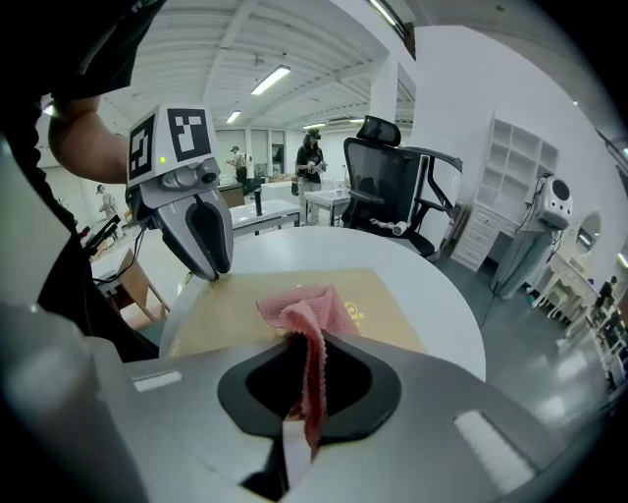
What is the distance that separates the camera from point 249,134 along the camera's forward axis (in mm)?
4080

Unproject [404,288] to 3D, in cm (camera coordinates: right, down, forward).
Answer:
(16.0, 5.8, 23.4)

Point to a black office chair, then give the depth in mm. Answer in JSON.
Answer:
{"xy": [393, 188], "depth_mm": 1055}

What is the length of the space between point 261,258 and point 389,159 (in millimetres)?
1217

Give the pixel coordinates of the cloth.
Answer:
(299, 314)

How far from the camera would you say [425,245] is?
84.6 centimetres

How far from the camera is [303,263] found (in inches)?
11.25

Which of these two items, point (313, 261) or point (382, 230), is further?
point (382, 230)

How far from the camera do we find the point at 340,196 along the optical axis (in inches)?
59.36

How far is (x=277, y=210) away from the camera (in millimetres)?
1094

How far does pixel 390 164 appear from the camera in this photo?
974 millimetres

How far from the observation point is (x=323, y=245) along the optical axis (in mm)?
343

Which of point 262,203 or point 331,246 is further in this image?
point 262,203

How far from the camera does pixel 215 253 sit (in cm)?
17.9

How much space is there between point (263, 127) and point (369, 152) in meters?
5.536

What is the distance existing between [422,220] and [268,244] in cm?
128.2

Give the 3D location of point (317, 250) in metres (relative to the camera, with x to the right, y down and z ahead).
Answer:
(0.008, -0.012, 0.325)

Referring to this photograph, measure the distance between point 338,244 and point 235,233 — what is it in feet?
2.696

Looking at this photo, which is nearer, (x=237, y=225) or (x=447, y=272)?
(x=237, y=225)

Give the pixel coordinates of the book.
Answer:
[226,310]
